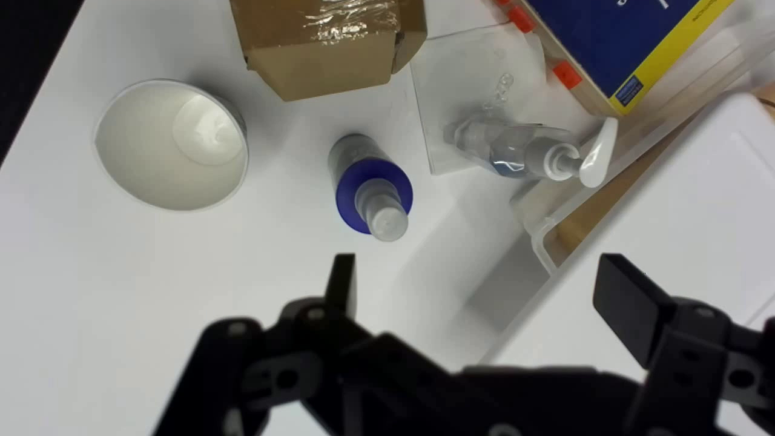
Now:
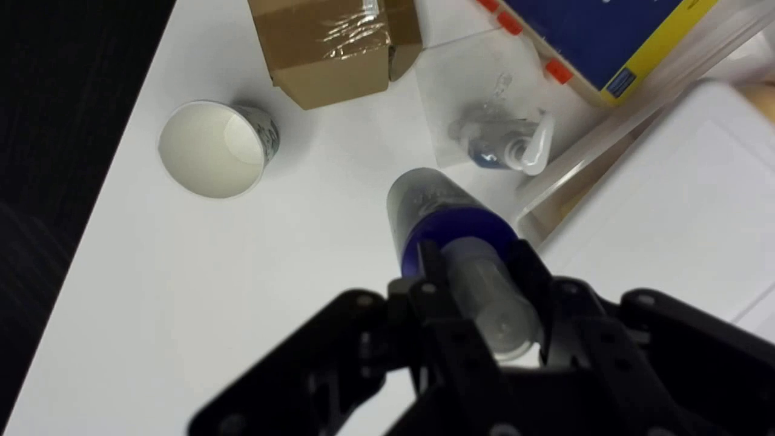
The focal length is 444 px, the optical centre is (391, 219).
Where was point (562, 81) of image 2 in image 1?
[569, 85]
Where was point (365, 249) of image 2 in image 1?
hidden
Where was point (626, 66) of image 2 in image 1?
[634, 74]
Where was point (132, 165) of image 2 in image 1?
[41, 162]
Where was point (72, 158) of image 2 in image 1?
out of view
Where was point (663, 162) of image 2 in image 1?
[689, 175]
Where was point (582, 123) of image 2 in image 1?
[579, 131]
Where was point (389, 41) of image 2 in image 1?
[396, 26]
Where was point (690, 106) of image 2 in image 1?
[720, 117]
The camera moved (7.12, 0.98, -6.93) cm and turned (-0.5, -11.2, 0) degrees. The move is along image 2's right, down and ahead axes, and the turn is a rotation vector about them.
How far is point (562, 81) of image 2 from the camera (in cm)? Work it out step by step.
Match in image 1: (569, 85)
Lens distortion: small
Without the rotation = (569, 85) rotated by (0.5, 11.2, 0) degrees = (681, 66)
Parallax in x = 681 - 562 = 119 px
Pixels from centre = 681 - 391 = 290 px
Depth = (focal length * move right - pixels from centre * move ahead) / parallax = (444 * 7.12 - 290 * (-6.93)) / 119 = (3161.28 - (-2009.7)) / 119 = 5170.98 / 119 = 43.5 cm
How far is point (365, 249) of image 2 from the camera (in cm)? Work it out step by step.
Match in image 1: hidden, so can't triangulate
Estimated depth ≈ 52.7 cm
